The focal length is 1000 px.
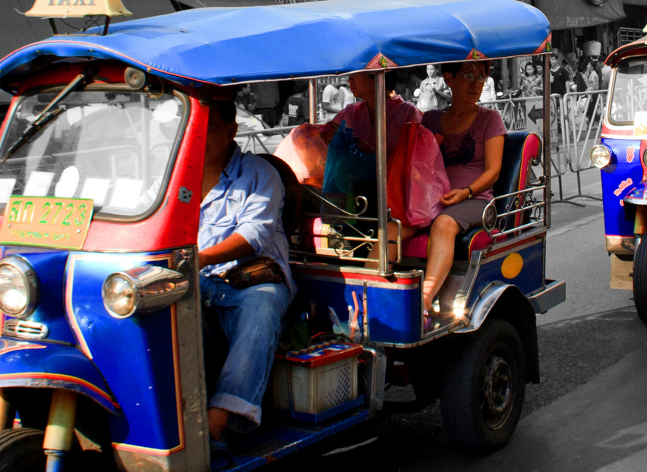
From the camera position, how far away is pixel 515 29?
503 cm

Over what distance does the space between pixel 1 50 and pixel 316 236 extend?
36.3 ft

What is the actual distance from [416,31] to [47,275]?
6.16 ft

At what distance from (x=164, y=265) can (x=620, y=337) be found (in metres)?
4.25

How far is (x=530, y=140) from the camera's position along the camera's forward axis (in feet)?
18.0

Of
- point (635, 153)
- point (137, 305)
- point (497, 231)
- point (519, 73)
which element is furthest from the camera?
point (519, 73)

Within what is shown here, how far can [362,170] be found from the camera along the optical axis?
5.07m

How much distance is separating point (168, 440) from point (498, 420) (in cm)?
197

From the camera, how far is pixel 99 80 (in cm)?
397

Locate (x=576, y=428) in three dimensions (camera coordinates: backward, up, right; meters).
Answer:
(-5.21, -1.01, 1.32)

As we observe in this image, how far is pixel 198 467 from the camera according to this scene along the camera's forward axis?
149 inches

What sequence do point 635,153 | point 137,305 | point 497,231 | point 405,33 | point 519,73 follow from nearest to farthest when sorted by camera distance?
point 137,305 → point 405,33 → point 497,231 → point 635,153 → point 519,73

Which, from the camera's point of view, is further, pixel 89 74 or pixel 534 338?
pixel 534 338

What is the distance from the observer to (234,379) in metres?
4.00

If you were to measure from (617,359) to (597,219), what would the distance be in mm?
5858

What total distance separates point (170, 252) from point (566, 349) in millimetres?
3811

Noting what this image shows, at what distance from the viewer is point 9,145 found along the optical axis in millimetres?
4221

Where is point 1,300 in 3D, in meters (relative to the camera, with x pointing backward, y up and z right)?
(-3.79, -0.23, -1.17)

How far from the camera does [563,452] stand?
4.89m

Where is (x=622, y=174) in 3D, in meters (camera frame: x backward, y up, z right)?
(-7.57, 0.47, 2.30)

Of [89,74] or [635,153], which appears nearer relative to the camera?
[89,74]

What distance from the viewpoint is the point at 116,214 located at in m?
3.78

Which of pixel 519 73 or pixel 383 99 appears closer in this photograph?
pixel 383 99
